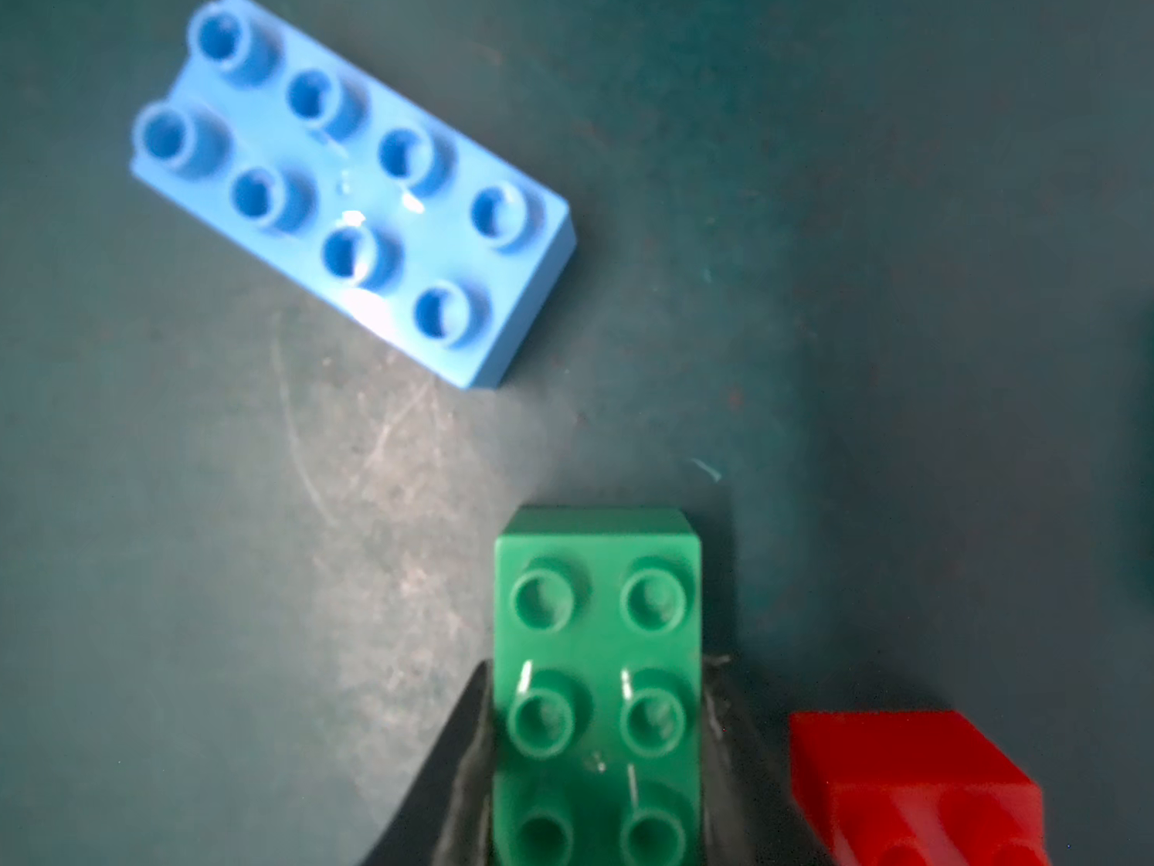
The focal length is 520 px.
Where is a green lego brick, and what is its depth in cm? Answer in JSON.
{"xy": [594, 571], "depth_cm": 8.2}
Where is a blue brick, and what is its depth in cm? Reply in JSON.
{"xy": [280, 143], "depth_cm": 8.6}
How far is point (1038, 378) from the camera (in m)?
0.101
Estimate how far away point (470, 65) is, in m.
0.105
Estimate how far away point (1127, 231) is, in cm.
10.1
